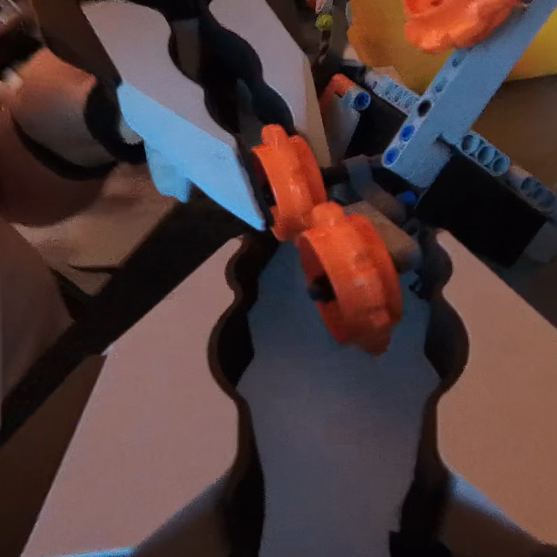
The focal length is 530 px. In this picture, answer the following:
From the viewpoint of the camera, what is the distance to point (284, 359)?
0.238m

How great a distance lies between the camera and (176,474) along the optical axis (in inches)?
2.90

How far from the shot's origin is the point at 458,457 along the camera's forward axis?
7.1cm

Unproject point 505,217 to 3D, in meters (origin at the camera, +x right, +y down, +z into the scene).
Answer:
(0.076, -0.020, 0.169)

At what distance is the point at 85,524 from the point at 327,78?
0.194 meters

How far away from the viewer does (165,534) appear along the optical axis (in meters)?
0.066

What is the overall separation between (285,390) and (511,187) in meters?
0.121

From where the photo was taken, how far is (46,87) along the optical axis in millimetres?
271

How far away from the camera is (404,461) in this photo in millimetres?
175

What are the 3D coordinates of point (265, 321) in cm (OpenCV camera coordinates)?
(-0.4, 2.2, 26.3)

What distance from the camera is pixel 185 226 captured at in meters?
0.327

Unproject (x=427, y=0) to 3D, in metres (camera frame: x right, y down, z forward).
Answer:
(0.040, -0.072, 0.136)

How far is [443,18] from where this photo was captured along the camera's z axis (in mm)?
130

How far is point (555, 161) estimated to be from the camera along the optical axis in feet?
0.766
